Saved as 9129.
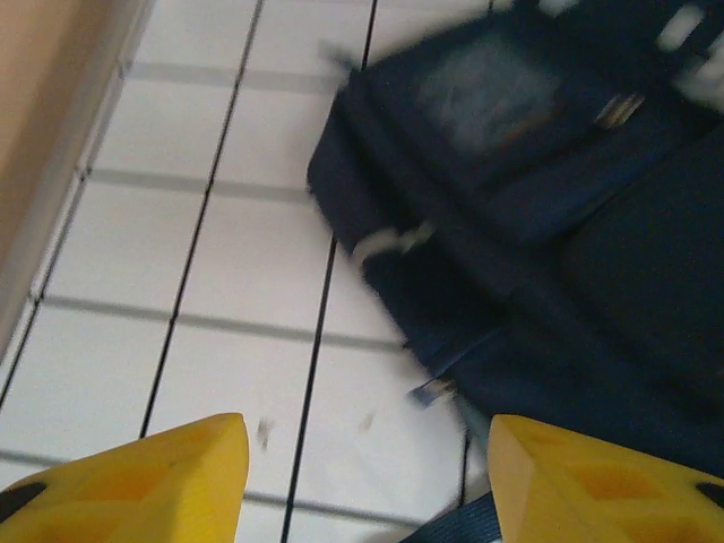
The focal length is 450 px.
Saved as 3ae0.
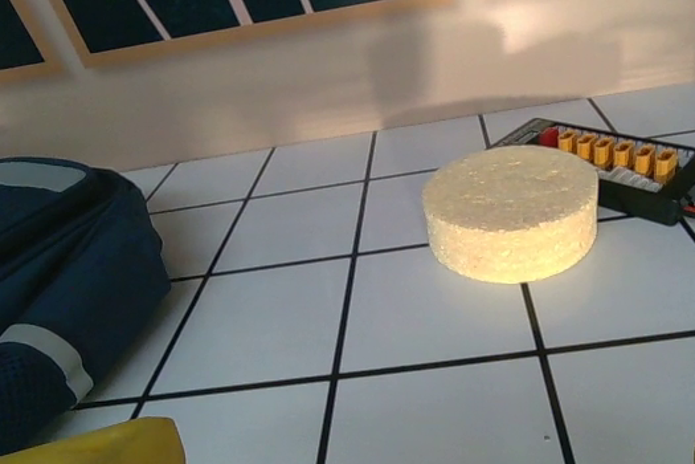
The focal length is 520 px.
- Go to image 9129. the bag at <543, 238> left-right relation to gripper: Right.
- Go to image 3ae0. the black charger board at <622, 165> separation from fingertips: 28.8 centimeters.
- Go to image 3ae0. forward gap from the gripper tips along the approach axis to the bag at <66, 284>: 15.8 centimeters.
